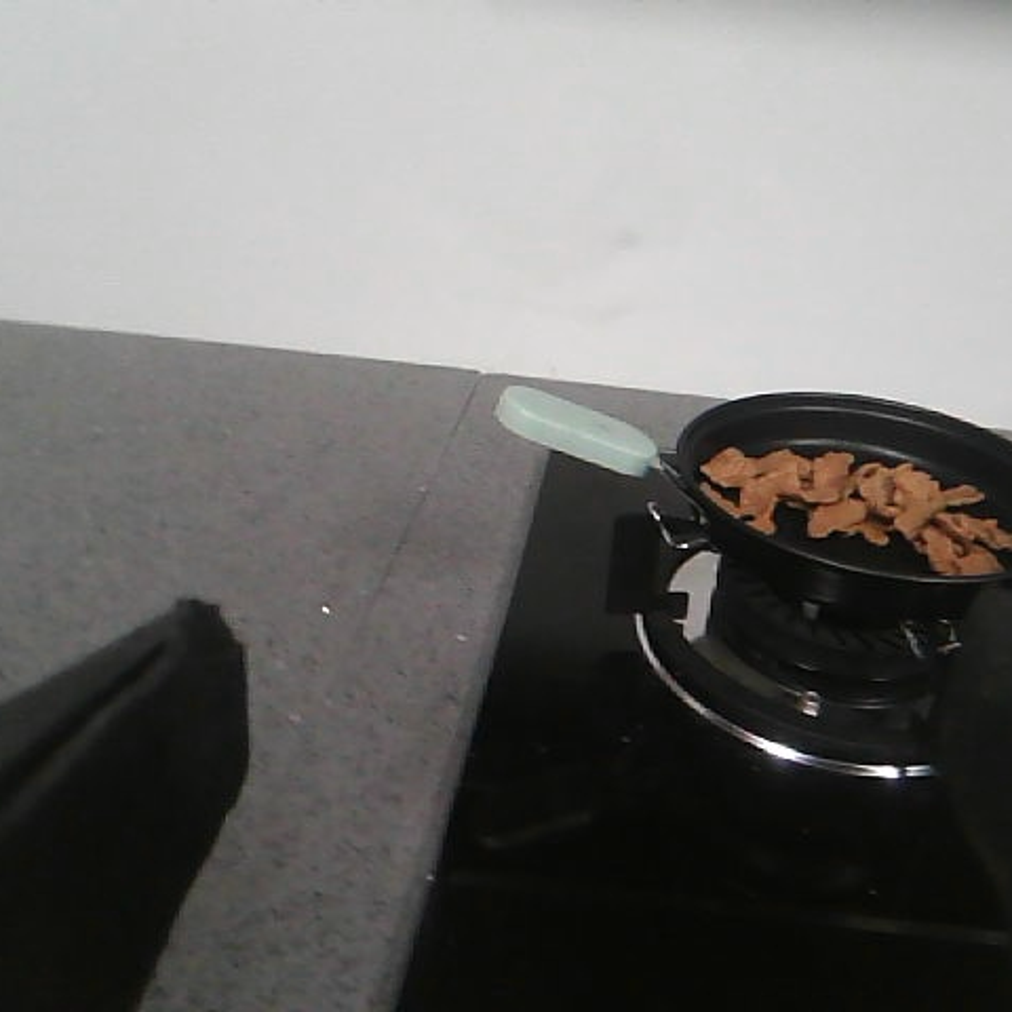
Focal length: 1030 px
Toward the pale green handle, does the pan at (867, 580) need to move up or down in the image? up
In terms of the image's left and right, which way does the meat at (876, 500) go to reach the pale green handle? left
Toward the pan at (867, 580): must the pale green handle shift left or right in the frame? right
